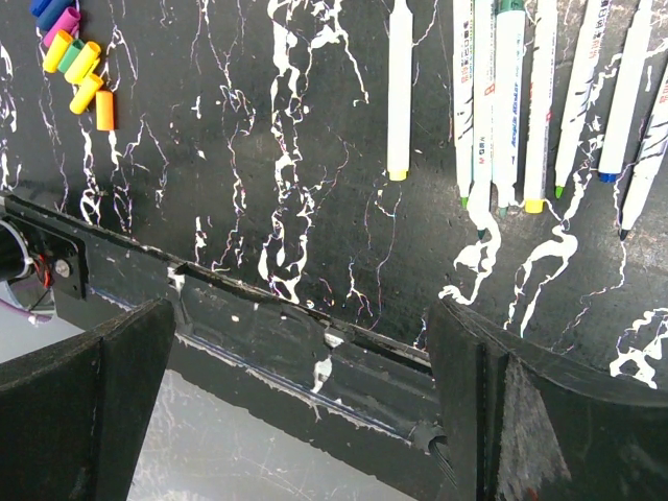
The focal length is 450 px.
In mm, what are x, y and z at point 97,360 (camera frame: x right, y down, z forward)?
(-51, 24, 95)

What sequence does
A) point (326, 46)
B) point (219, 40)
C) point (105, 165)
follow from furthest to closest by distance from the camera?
point (105, 165), point (219, 40), point (326, 46)

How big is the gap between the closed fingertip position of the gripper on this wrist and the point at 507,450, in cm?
7.8

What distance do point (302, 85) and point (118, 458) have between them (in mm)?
246

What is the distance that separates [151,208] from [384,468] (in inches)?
11.55

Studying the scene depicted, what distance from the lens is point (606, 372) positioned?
10.56 inches

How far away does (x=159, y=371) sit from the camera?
13.3 cm

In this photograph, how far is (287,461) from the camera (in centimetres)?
41.9

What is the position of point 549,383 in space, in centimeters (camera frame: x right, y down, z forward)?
(3.6, 2.2, 7.6)

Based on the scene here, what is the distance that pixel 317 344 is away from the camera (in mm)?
359

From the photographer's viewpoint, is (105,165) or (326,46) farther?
(105,165)

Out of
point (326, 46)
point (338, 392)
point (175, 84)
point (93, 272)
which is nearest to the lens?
point (326, 46)

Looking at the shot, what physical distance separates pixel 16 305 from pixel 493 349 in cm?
62.4

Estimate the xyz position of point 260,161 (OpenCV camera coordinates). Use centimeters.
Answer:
(-5.3, -6.4, 32.5)

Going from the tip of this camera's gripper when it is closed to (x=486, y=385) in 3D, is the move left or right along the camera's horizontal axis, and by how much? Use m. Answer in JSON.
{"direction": "right", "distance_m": 0.045}

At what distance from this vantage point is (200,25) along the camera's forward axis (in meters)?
0.311

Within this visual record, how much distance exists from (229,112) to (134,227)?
156 mm

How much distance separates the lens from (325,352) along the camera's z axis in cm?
35.7

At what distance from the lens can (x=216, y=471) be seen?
47.9 cm

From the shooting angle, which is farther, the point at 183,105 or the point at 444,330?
the point at 183,105

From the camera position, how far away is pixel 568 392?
0.069 metres

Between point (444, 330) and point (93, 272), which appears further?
point (93, 272)

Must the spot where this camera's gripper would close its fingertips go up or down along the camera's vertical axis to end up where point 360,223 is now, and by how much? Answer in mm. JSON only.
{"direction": "up", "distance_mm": 37}

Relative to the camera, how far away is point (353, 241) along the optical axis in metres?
0.314

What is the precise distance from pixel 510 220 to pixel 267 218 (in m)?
0.170

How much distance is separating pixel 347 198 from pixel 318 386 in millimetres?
165

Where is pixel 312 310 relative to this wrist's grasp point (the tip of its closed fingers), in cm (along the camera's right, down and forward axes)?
(-0.6, 2.9, 20.9)
